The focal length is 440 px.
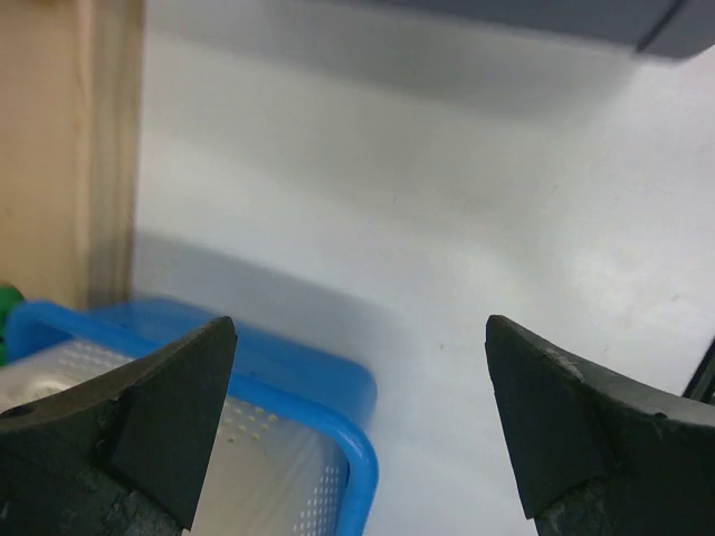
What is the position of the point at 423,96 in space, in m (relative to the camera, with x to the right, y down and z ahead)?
(0.044, -0.125, 0.318)

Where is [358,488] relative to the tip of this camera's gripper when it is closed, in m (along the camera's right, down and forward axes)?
(-0.002, 0.122, 0.128)

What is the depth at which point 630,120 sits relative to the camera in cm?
28.4

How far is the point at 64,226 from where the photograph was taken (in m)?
0.45

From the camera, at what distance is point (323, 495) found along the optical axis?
302 millimetres

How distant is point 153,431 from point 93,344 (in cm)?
27.8

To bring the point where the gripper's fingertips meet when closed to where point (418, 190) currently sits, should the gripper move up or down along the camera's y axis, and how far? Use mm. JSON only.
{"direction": "up", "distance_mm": 78}

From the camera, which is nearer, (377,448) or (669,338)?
(669,338)

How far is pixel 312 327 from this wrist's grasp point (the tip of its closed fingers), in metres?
0.25

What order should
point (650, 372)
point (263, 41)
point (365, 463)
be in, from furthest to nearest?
1. point (263, 41)
2. point (650, 372)
3. point (365, 463)

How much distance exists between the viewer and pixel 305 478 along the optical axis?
0.957 ft

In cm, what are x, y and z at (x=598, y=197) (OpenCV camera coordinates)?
(16.2, -4.9, 30.0)

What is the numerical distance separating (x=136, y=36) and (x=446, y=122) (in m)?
0.27

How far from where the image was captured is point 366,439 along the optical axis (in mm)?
272

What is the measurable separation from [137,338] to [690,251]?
0.39m

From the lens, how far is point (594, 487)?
0.08m

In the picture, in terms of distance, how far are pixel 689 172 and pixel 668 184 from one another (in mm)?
14

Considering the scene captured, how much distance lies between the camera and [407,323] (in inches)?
14.46

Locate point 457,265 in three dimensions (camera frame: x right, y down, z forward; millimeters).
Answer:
(73, -1, 342)

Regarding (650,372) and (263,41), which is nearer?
(650,372)

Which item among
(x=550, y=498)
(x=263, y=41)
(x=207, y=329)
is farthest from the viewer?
(x=263, y=41)

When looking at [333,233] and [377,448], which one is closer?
[333,233]

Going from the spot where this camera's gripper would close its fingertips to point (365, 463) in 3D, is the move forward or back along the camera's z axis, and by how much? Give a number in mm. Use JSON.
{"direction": "forward", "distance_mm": 120}

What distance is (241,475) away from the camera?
0.26 metres

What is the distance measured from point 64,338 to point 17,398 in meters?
0.08

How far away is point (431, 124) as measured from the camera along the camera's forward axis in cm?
32.2

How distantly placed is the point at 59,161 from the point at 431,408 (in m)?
0.44
